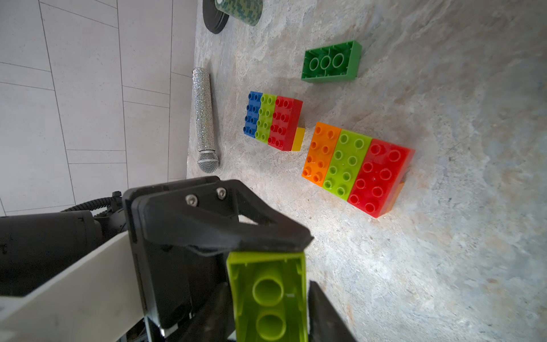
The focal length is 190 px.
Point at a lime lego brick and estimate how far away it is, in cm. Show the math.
Location: (266, 276)
Edges: (232, 297), (305, 296)
Size in pixels = √((305 - 232)² + (297 - 296)²) = 73 px
Physical size ≈ 3.3 cm
Distance from the camera = focal length · physical size / size in pixels = 190 · 3.3 / 73 = 8.6 cm
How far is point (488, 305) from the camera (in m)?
0.159
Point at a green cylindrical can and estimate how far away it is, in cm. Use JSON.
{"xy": [242, 12], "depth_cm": 32.4}
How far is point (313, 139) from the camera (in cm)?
22.8
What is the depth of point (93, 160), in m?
0.566
